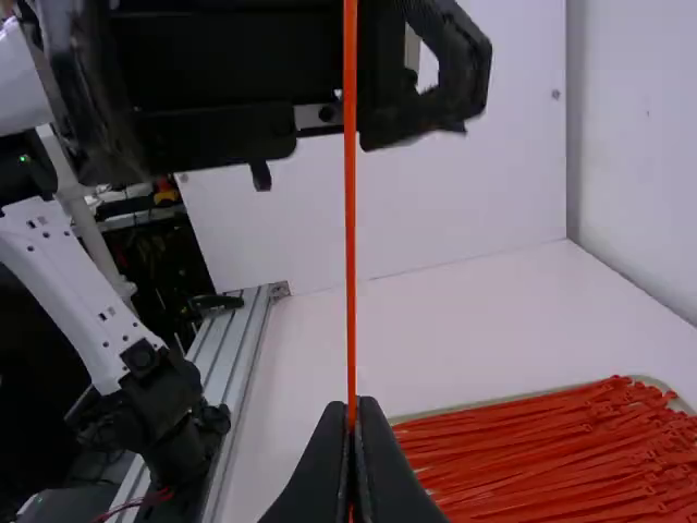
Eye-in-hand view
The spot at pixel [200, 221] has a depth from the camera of 87.9 centimeters.
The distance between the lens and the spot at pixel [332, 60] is 14.6 centimeters.
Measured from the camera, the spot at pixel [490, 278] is 83.6 centimeters away.
